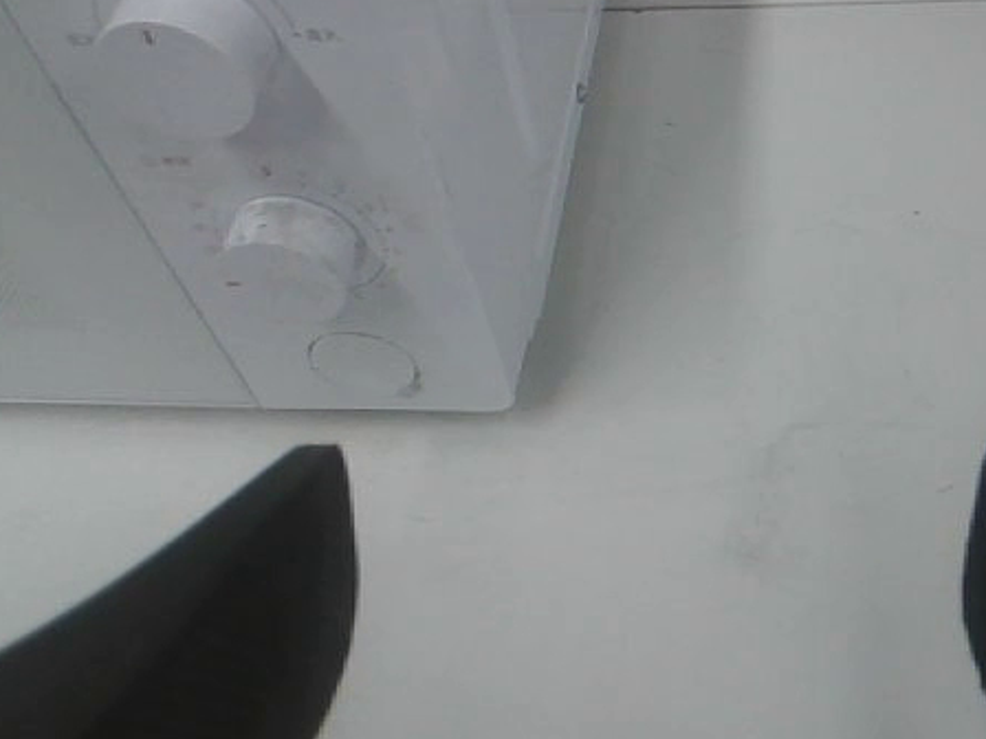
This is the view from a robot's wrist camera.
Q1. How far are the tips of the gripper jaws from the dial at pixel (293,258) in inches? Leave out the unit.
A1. 8.2

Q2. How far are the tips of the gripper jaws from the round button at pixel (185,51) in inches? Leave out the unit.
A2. 7.2

